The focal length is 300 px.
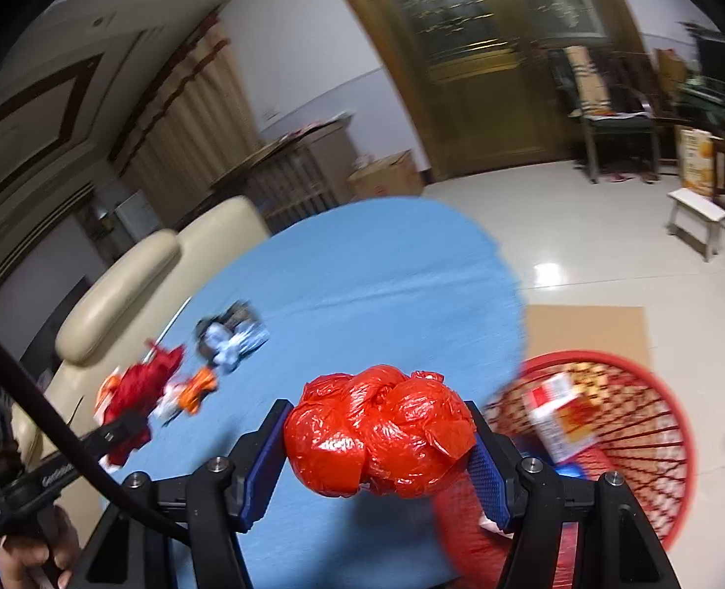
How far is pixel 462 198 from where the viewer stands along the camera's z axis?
2.026 metres

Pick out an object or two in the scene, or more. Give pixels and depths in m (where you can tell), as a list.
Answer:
- red-and-white carton (561, 415): 0.212 m
- red mesh basket (662, 420)
- knotted red plastic bag (379, 440): 0.082 m
- cardboard sheet (588, 331): 0.364 m

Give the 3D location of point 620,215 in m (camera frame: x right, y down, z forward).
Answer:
(1.357, -0.467, 1.142)

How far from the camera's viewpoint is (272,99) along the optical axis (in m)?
2.339

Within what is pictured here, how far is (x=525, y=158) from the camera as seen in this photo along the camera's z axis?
207.5 centimetres

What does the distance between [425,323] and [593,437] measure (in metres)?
0.216

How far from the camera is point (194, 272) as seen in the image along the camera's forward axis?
2.871 ft

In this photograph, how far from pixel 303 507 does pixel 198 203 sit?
3.973 metres

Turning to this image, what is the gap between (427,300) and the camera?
325 millimetres

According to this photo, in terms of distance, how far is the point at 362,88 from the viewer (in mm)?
2099

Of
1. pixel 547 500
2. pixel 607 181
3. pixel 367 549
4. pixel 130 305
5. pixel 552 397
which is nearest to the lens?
pixel 547 500

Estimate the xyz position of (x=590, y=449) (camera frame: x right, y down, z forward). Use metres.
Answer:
(0.238, 0.155, 0.219)

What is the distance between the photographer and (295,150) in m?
1.964

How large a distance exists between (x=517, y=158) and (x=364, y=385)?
2.647m

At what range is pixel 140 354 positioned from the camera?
2.250 feet

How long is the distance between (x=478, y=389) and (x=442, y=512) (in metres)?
0.103

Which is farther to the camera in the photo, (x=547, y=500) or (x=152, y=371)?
(x=152, y=371)

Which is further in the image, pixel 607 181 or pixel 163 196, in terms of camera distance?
pixel 163 196
